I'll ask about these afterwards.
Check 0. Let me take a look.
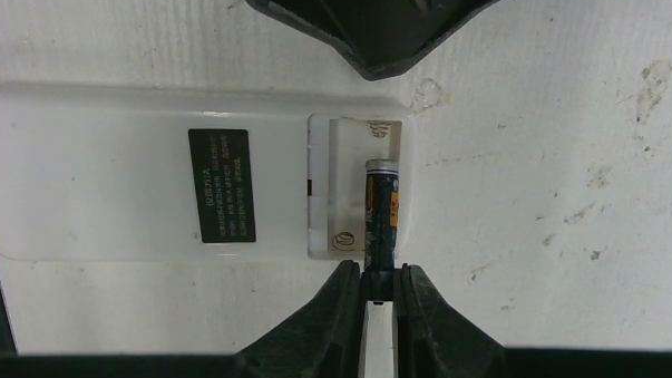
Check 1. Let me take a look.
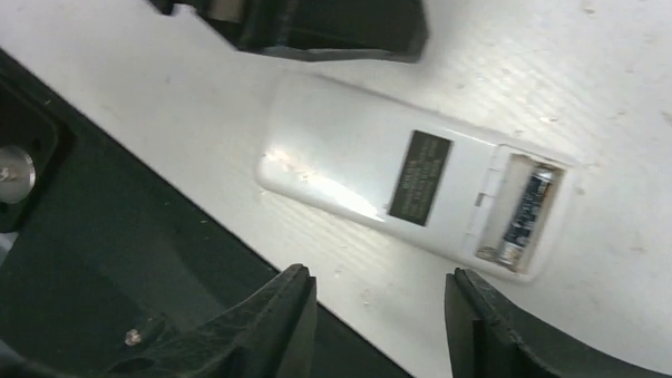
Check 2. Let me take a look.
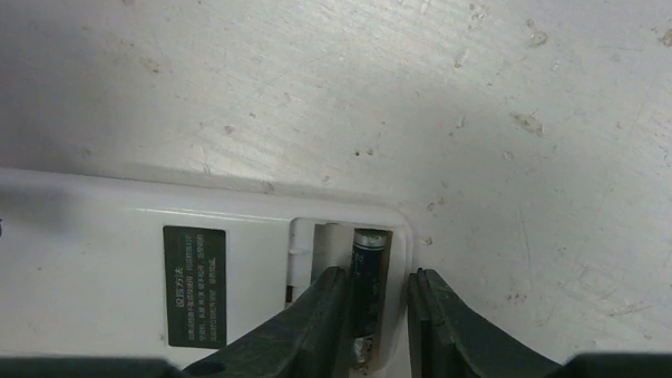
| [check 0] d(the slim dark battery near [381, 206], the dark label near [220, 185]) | 49 mm. |
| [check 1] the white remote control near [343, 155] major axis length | 131 mm. |
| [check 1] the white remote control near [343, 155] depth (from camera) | 206 mm. |
